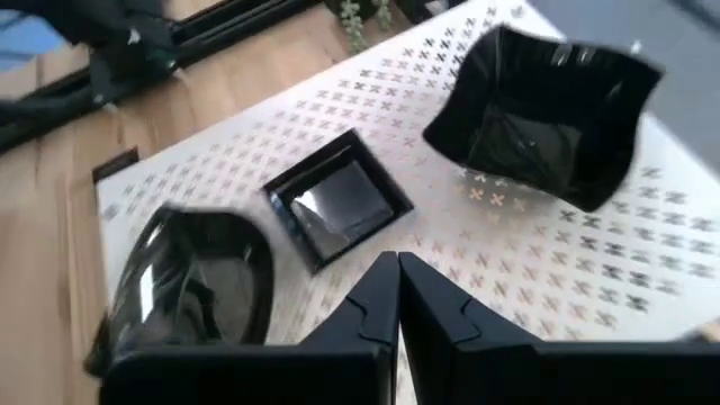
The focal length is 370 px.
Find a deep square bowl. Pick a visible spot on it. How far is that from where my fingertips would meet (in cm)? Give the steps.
Where the fingertips would meet: at (401, 264), depth ≈ 10.9 cm
Deep square bowl: at (541, 101), depth ≈ 19.7 cm
Ahead = object depth − fingertip depth = 19.7 − 10.9 = 8.8 cm
Right of the fingertips ≈ 8.5 cm
Down from the fingertips ≈ -7.3 cm
Distance = √(ahead² + right² + down²) = √(8.8² + 8.5² + (-7.3)²) = 14.2 cm
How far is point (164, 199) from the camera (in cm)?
23.0
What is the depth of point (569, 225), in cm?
17.6
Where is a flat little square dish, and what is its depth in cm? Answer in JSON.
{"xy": [336, 210], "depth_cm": 19.6}
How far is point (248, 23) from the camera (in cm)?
51.3
